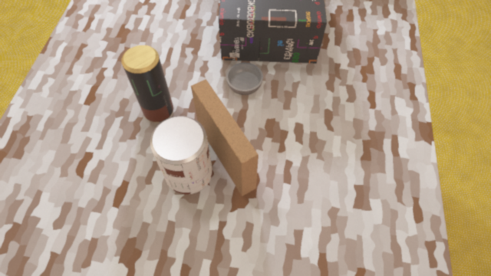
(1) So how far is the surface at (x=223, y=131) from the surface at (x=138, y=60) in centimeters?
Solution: 16
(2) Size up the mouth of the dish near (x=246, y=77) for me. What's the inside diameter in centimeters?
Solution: 6
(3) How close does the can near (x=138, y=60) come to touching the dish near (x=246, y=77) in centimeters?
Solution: 10
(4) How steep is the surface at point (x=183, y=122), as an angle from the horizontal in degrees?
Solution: 0
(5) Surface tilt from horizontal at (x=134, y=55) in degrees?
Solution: 0
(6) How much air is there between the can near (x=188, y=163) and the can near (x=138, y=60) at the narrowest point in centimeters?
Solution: 7
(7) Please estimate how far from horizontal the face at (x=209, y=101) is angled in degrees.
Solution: 0
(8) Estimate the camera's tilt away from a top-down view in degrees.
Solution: 31
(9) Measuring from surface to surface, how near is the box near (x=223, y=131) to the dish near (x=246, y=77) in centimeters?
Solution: 7
